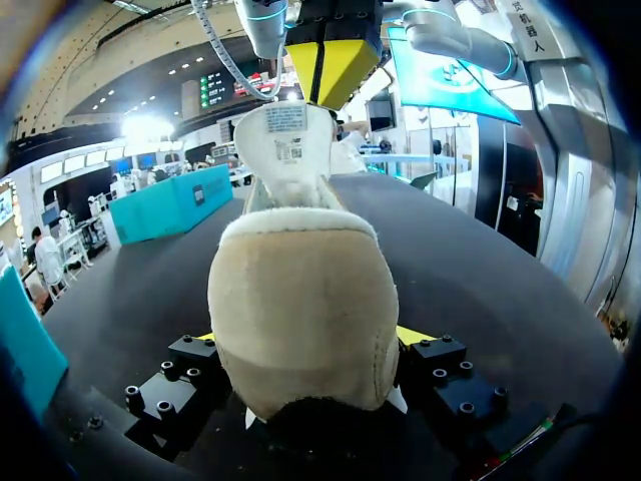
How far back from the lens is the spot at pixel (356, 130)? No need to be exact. Seen from the camera, the spot at pixel (356, 130) lies at a depth of 159 cm.
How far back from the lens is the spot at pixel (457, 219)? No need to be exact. Seen from the camera, the spot at pixel (457, 219) lies at a depth of 35 cm.
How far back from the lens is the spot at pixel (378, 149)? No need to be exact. Seen from the camera, the spot at pixel (378, 149) lies at a depth of 481 cm.
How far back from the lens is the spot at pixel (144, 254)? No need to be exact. Seen from the camera, the spot at pixel (144, 254) lies at a depth of 36 cm.
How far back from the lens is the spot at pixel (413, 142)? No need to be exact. Seen from the camera, the spot at pixel (413, 142) lies at a depth of 377 cm.
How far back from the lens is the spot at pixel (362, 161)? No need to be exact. Seen from the camera, the spot at pixel (362, 161) lies at a depth of 147 cm.
